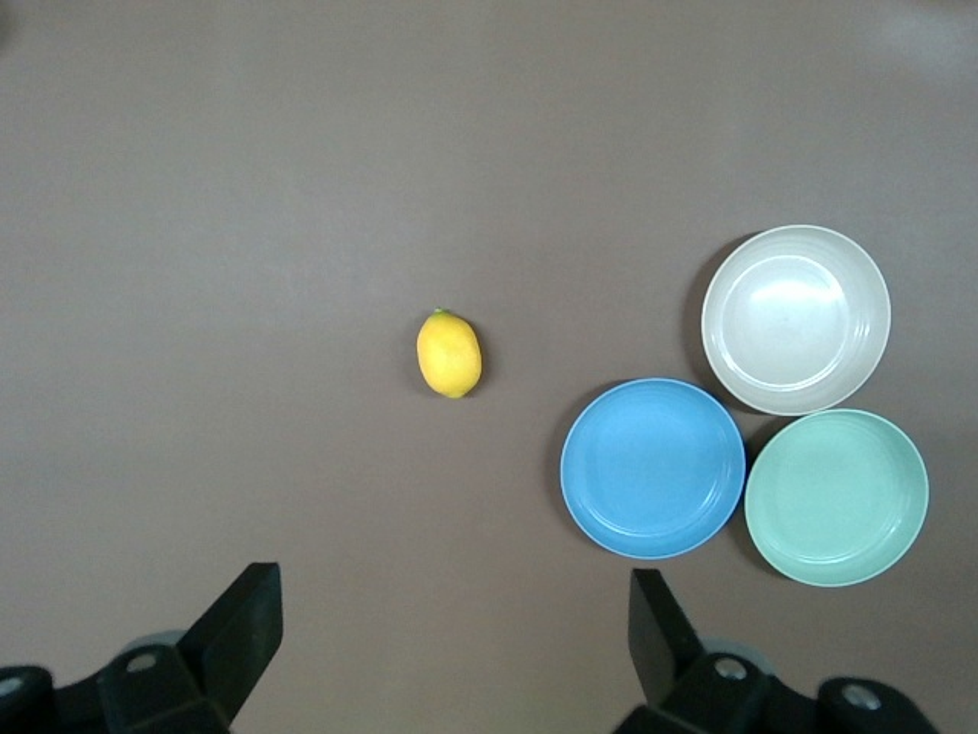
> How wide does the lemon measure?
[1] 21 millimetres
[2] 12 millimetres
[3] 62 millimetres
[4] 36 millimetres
3
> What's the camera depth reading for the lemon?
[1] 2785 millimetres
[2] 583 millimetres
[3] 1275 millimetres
2
